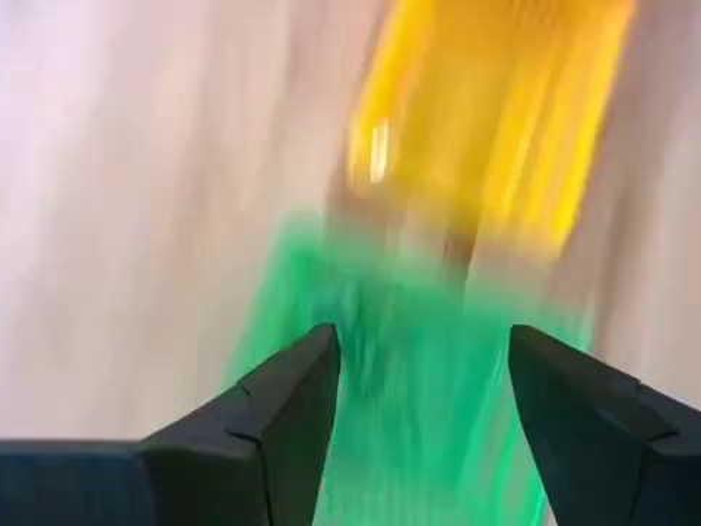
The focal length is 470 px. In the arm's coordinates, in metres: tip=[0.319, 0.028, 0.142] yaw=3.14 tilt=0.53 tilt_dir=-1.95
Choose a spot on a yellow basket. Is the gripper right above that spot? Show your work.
Yellow basket: at (492, 124)
Spot straight below the gripper: (347, 341)
Gap right in the picture ≈ 0.087 m
Gap up in the picture ≈ 0.129 m
Picture right, in the arm's axes = (cos(yaw), sin(yaw)) = (cos(3.14), sin(3.14)) = (-1.000, 0.002)
Picture up, in the arm's axes = (-sin(yaw), cos(yaw)) = (-0.002, -1.000)
Move = gap right × picture right + gap up × picture up = 0.087 × (-1.000, 0.002) + 0.129 × (-0.002, -1.000) = (-0.087, -0.129) m
Goal = tip + move = (0.319, 0.028) + (-0.087, -0.129) = (0.232, -0.101) m
Distance to move = √((-0.087)² + (-0.129)²) = 0.156 m
Lined up (within 0.02 m)? 0.156 ≥ 0.02, so no
